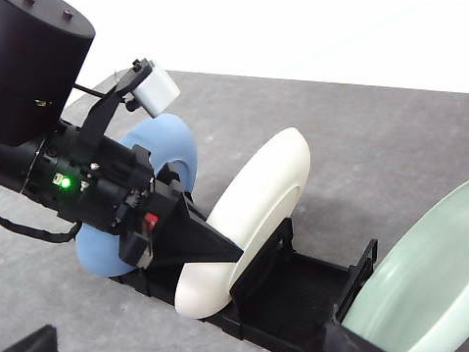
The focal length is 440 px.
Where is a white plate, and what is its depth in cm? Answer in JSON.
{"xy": [246, 224], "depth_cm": 33.6}
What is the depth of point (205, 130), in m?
0.77
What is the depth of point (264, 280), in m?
0.48
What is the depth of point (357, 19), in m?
0.67
